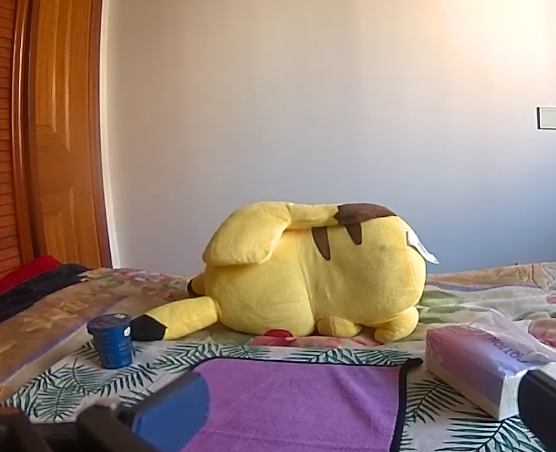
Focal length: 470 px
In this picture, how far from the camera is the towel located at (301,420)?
45.9cm, roughly.
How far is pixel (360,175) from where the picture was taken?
Its depth is about 175.5cm.
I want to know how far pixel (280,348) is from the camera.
Close to 66.7cm.
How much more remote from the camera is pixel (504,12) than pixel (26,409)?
Estimated 98.3cm.
